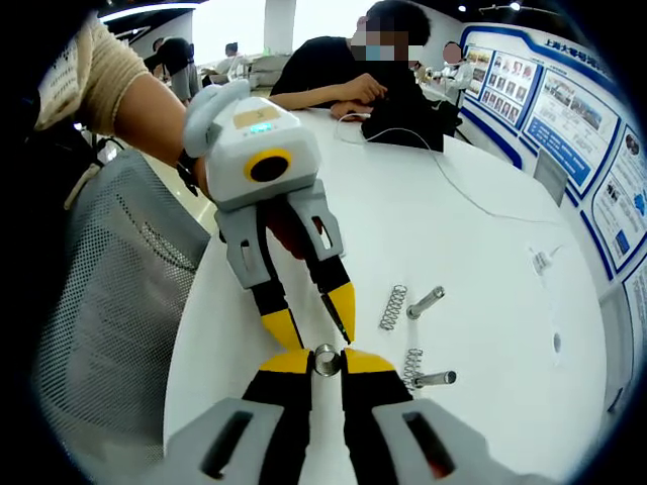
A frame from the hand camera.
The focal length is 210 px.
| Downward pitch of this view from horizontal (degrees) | 53 |
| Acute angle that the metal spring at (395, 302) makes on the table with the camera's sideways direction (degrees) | 62 |
